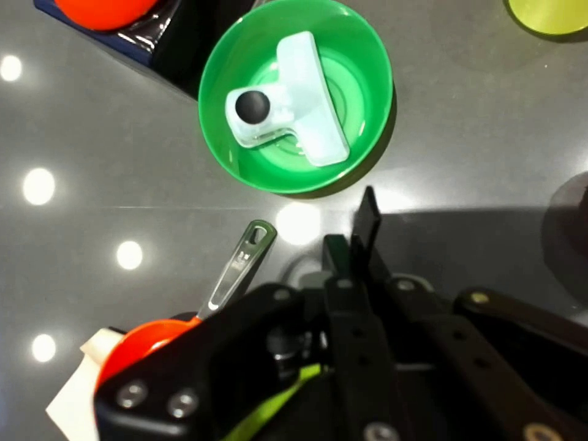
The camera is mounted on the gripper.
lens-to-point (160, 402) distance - 8.2cm
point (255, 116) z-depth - 28.0cm
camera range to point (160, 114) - 35.2cm
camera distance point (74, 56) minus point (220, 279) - 7.0cm
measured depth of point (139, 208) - 35.4cm
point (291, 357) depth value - 12.4cm
